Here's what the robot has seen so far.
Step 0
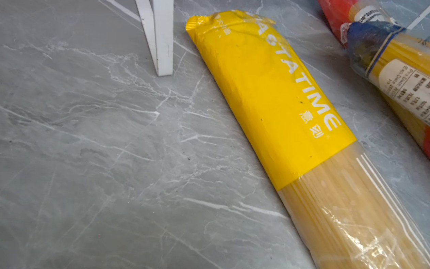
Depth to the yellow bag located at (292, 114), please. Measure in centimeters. 17.2 centimetres
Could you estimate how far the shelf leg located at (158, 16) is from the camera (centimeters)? 15.5 centimetres
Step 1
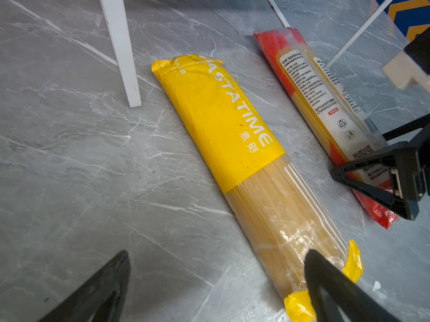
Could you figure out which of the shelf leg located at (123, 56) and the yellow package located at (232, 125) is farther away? the yellow package
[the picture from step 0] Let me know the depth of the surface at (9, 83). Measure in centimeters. 18.1 centimetres
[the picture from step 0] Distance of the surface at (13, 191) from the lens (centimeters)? 15.2 centimetres
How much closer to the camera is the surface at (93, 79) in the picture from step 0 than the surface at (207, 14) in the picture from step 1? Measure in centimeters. 8.9 centimetres
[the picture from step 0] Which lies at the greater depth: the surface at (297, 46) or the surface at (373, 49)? the surface at (297, 46)
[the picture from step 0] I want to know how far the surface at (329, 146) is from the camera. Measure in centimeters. 16.3 centimetres
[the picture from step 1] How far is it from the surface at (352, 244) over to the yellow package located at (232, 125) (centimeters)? 15.6 centimetres
